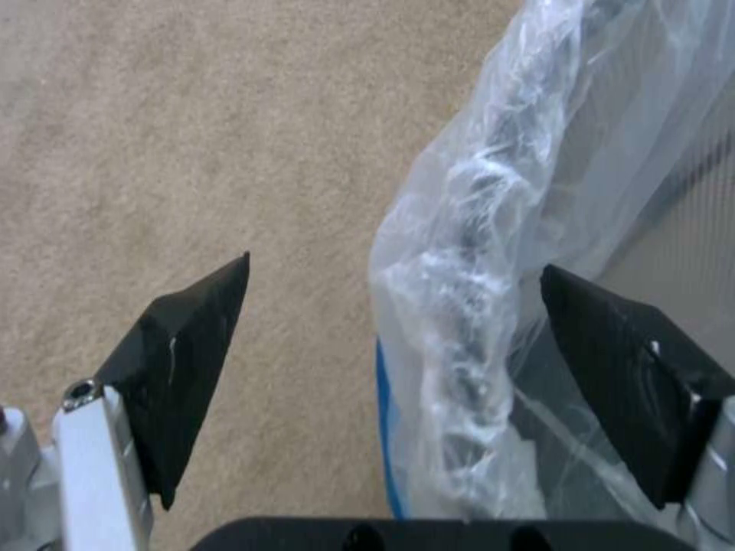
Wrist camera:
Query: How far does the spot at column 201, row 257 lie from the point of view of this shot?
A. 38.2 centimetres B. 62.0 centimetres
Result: A. 38.2 centimetres
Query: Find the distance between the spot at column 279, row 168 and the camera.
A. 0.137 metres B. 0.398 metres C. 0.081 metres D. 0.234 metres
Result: B. 0.398 metres
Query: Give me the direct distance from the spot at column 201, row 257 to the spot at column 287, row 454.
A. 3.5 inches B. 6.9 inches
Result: B. 6.9 inches
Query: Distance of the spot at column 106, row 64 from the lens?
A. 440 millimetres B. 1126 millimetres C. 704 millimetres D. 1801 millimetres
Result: A. 440 millimetres
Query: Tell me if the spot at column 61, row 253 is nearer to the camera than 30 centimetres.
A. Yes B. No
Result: B. No
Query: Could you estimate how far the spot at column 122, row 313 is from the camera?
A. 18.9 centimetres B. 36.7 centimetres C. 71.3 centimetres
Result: B. 36.7 centimetres
